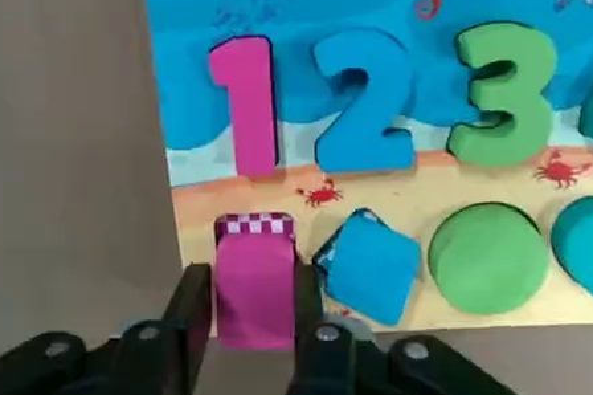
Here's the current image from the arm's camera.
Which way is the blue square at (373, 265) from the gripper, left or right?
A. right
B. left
A. right
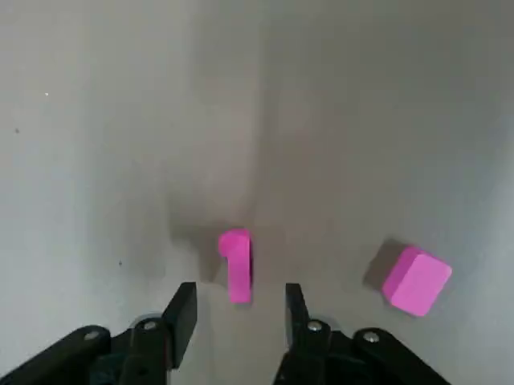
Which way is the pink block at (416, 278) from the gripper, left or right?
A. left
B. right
B. right
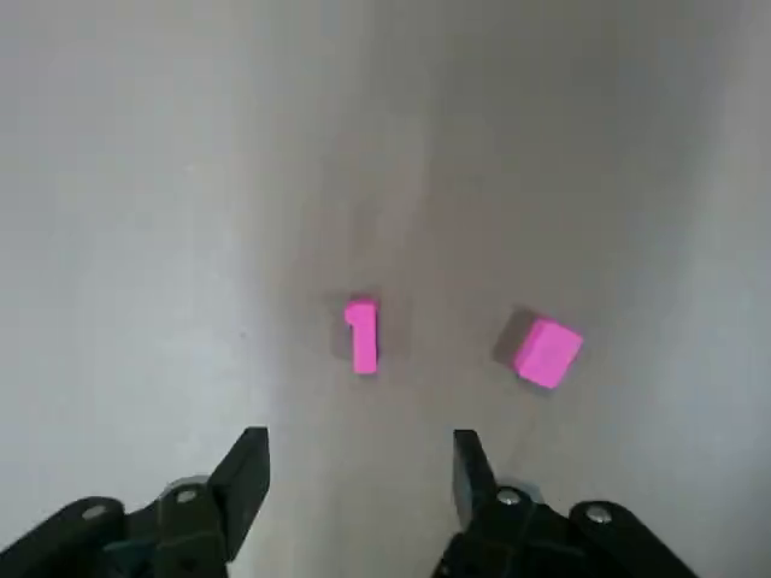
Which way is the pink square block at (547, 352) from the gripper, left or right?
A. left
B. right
B. right
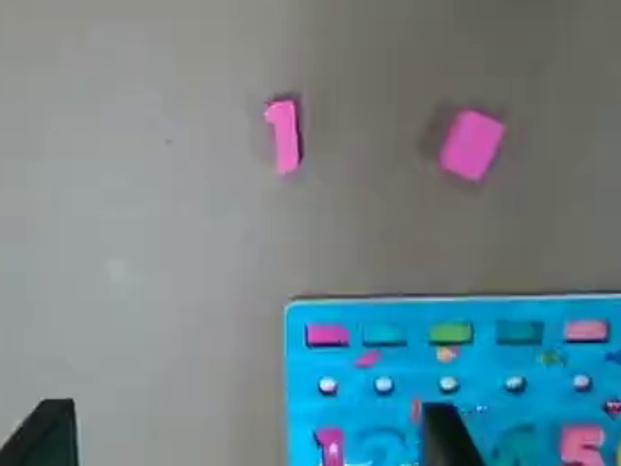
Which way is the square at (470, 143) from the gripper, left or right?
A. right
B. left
A. right
